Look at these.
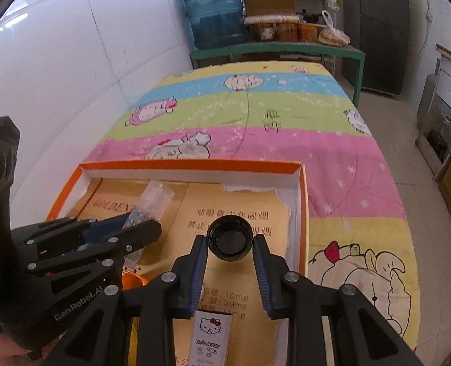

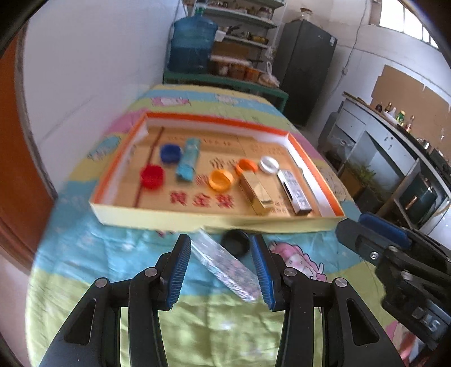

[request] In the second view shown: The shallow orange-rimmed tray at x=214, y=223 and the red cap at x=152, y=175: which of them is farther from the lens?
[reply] The red cap
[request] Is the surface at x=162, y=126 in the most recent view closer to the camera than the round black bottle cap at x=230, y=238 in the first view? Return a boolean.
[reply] False
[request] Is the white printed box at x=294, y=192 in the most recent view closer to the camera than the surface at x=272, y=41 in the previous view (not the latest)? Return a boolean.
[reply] True
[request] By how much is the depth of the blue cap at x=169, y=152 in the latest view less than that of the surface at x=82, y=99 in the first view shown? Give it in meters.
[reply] 0.067m
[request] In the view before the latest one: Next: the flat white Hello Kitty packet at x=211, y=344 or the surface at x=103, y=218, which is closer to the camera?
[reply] The flat white Hello Kitty packet at x=211, y=344
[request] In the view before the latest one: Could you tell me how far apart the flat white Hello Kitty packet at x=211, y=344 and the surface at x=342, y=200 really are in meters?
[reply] Approx. 0.165m
